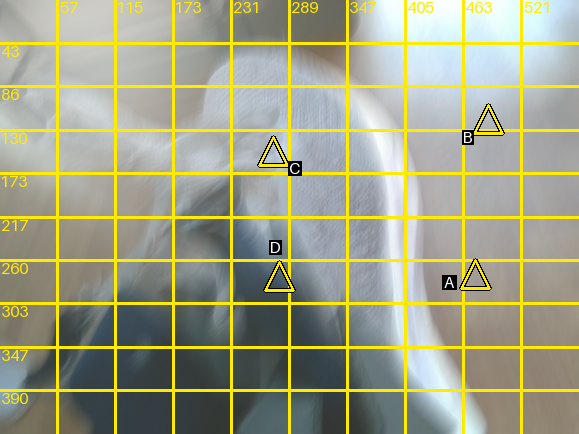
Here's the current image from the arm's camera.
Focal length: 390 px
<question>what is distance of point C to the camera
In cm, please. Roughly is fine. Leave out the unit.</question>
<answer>14</answer>
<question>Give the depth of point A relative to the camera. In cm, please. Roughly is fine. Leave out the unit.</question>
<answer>57</answer>
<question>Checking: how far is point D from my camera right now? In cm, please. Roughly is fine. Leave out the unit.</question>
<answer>7</answer>
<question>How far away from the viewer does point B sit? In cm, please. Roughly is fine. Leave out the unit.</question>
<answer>72</answer>
